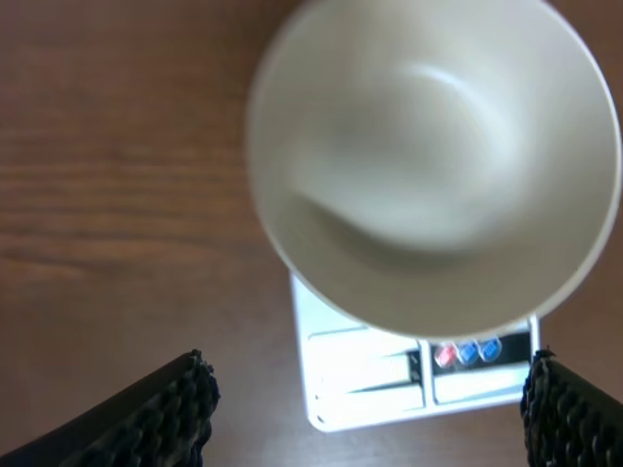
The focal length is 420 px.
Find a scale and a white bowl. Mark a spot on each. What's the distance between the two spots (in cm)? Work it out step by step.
Scale: pixel (383, 376), depth ≈ 25.8 cm
White bowl: pixel (435, 135), depth ≈ 24.7 cm
Gap across the image ≈ 14.8 cm
Depth gap = 25.8 − 24.7 = 1.1 cm
Straight-line distance = √(gap across the image² + depth gap²) = √(14.8² + 1.1²) = 14.8 cm
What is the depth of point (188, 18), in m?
0.27
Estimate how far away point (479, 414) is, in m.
0.28
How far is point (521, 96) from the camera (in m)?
0.23
